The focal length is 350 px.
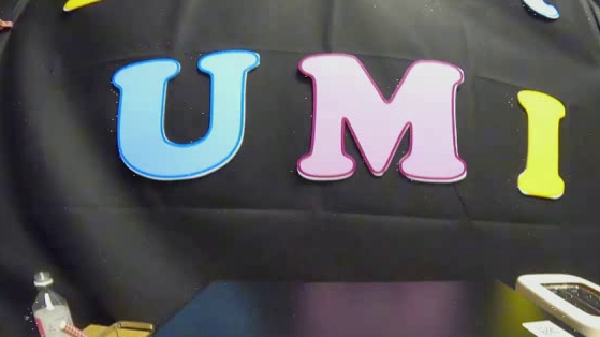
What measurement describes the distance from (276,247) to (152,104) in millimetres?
438

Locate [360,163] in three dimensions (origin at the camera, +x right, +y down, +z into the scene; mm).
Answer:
(121, -14, 714)

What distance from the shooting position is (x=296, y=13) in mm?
751

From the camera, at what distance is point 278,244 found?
2.228 ft

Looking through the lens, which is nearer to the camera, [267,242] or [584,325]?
[584,325]

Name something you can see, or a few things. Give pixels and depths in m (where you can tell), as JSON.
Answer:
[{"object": "white label", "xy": [549, 332], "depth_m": 0.177}, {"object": "clear plastic bottle", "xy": [56, 336]}, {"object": "white pop-up toaster", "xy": [584, 309], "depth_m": 0.271}]

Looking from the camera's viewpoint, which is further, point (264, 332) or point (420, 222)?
point (420, 222)

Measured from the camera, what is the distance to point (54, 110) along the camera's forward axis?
2.242 feet

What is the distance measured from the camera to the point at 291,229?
2.246ft

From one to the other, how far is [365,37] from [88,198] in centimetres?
72.1

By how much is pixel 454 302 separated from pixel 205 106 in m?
0.624

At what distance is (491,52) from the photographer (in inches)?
30.39

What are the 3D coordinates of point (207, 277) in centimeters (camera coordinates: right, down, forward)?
(-19.2, 24.4, 66.5)

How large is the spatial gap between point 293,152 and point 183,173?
0.741ft

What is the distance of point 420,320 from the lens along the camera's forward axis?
221mm

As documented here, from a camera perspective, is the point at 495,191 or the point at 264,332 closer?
the point at 264,332

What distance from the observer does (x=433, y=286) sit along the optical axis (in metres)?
0.302

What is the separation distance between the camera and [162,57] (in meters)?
0.719
